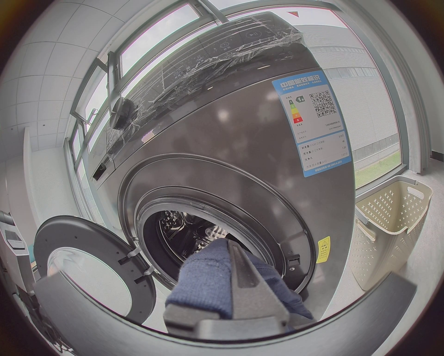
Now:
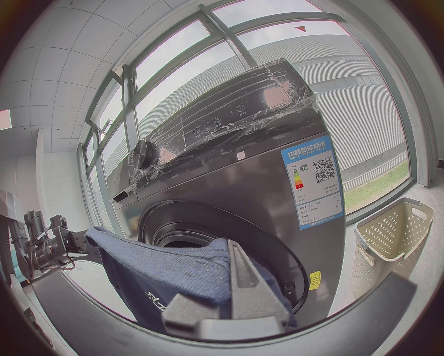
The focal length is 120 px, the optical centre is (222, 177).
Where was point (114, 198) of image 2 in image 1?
[94, 176]
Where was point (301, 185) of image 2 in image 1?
[300, 118]
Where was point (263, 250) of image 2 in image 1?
[260, 211]
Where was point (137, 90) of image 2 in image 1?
[122, 75]
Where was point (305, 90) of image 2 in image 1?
[292, 30]
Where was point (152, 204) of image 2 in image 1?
[129, 170]
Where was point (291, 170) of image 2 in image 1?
[286, 101]
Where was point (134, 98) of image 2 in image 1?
[120, 84]
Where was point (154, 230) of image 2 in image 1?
[135, 202]
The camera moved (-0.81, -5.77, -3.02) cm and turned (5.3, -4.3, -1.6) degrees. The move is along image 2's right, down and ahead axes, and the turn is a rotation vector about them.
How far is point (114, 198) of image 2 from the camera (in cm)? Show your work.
In image 1: (94, 176)
Lens distortion: too large to triangulate
Depth ≈ 30.3 cm
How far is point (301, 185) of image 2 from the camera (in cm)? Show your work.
In image 1: (300, 118)
Lens distortion: too large to triangulate
Depth ≈ 13.1 cm
